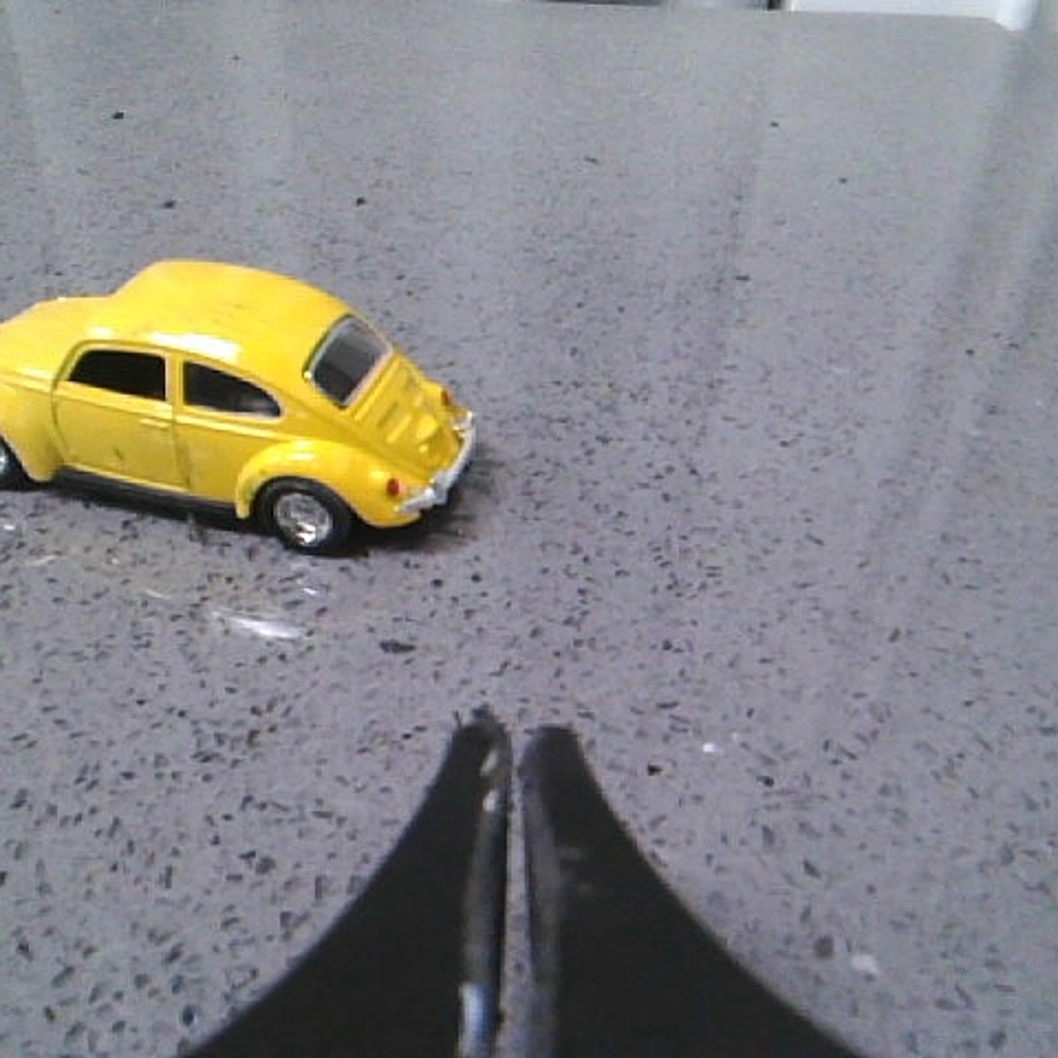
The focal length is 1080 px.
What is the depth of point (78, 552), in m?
0.210
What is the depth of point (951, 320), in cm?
30.3
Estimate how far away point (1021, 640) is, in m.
0.200
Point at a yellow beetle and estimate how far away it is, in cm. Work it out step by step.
Location: (225, 384)
Opposite edges: (184, 496), (231, 265)
Apparent size = sqrt((231 - 184)**2 + (496 - 265)**2) = 236 px
Actual size ~ 4.8 cm
Depth = focal length * actual size / apparent size = 1080 * 4.8 / 236 = 22.0 cm
